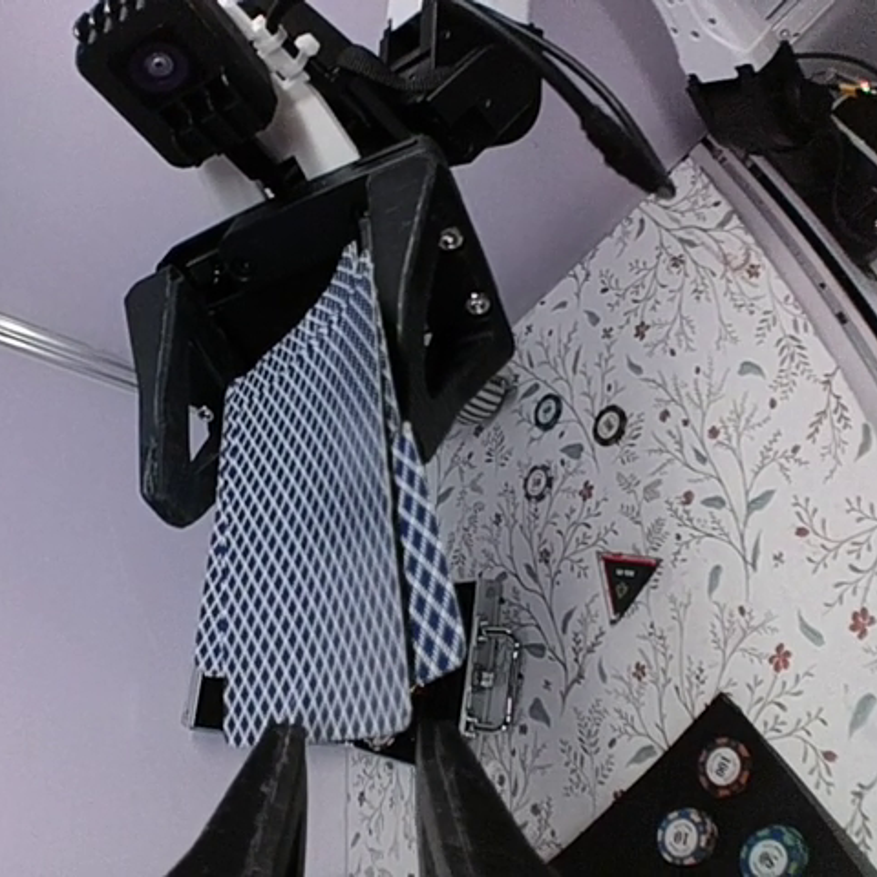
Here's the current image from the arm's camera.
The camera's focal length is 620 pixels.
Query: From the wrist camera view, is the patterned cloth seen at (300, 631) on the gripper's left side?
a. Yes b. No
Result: a
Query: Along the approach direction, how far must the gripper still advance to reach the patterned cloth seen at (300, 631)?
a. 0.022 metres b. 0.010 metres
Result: a
